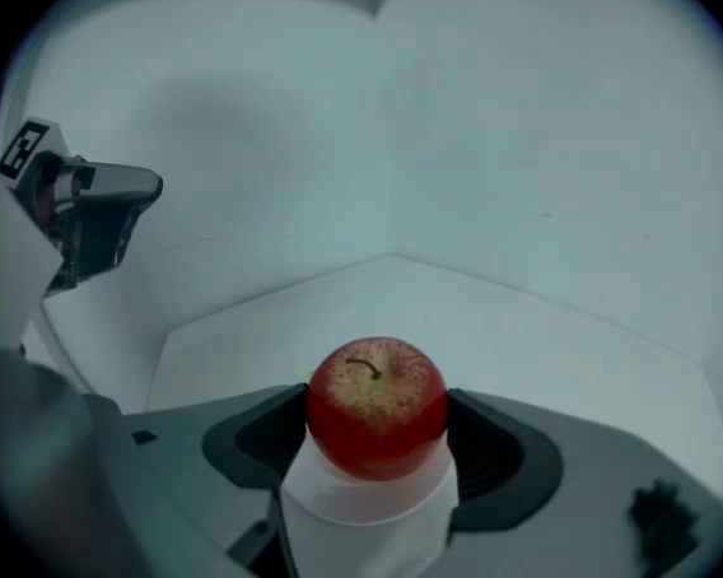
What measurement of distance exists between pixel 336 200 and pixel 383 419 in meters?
0.492

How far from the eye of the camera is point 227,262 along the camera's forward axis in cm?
37.4

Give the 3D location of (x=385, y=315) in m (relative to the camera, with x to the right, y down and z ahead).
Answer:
(0.037, 0.041, 0.299)

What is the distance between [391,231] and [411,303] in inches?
12.36

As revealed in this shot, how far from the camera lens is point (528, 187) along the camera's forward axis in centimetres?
23.9

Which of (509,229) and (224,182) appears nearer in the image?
(509,229)

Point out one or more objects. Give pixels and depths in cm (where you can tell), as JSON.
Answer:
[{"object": "plate", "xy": [369, 500]}, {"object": "apple", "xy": [376, 408], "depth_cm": 6.4}]

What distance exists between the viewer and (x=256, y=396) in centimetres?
6.6

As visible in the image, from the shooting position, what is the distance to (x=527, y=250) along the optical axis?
0.902ft

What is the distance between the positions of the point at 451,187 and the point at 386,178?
0.214 metres

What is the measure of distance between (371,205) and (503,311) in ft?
1.396

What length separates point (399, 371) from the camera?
0.246 ft

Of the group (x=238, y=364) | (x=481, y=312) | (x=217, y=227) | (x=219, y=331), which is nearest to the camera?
(x=238, y=364)

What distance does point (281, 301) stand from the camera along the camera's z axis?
0.379m

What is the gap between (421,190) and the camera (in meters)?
0.428

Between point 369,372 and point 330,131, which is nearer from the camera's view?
point 369,372

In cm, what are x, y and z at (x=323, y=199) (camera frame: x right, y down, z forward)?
(-9.4, -22.0, 44.8)

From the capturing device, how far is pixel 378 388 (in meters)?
0.069
